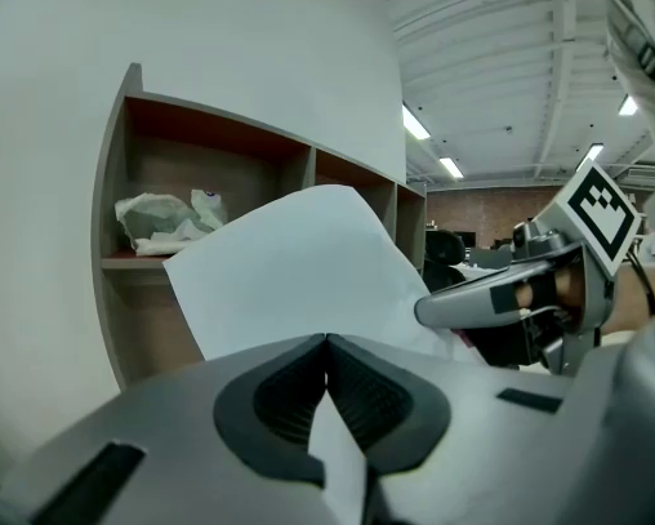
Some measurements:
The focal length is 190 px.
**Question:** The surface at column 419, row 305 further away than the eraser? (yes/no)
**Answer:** I don't see the eraser anywhere in the frame.

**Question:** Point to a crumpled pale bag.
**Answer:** column 165, row 221

